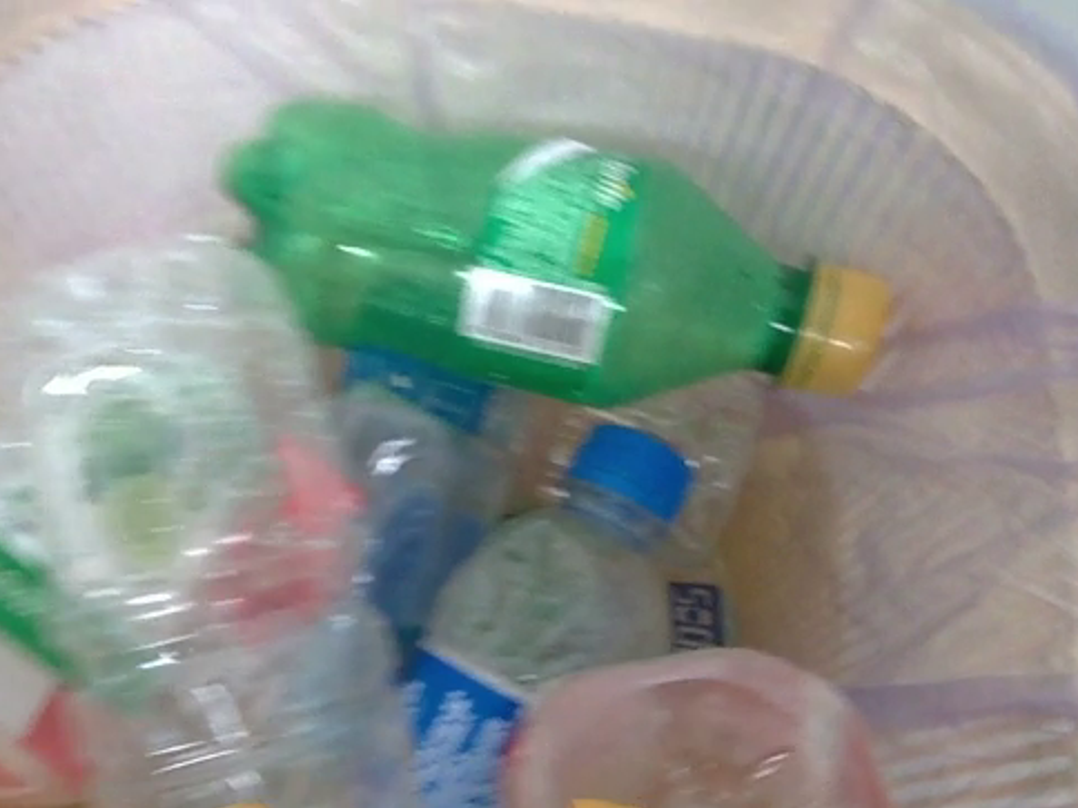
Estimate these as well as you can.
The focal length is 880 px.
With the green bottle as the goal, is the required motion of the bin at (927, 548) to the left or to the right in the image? left
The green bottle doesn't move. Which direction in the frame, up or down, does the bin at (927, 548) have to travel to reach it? up
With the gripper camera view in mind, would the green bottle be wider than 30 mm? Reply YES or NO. YES
